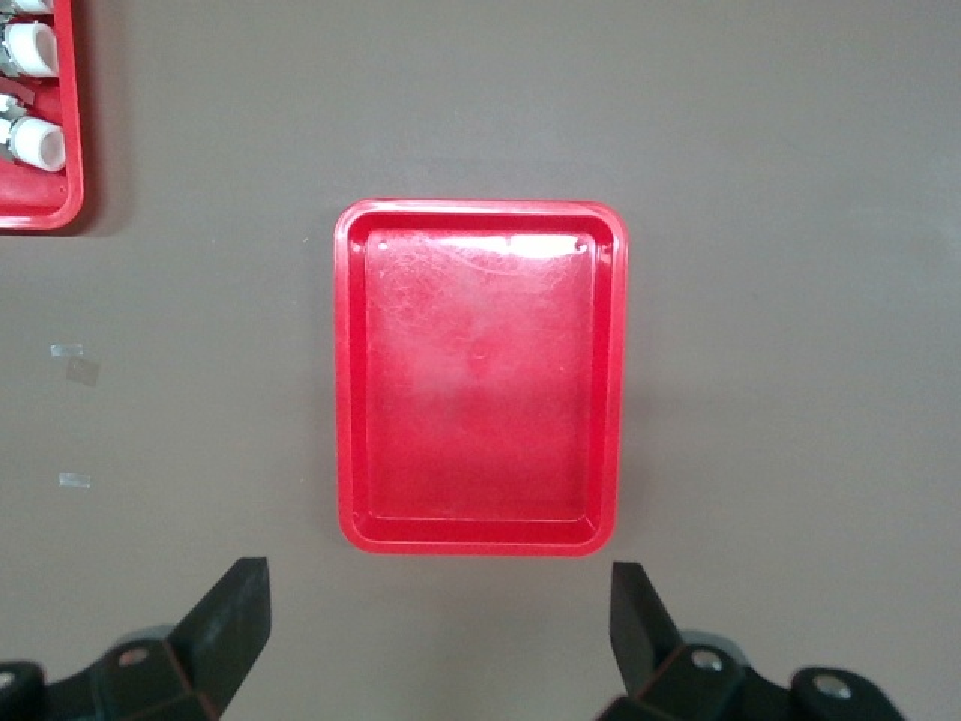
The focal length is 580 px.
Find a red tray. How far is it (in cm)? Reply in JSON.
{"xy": [478, 311], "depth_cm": 55.7}
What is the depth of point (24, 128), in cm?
49.9
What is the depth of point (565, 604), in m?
0.596
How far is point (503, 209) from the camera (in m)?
0.522
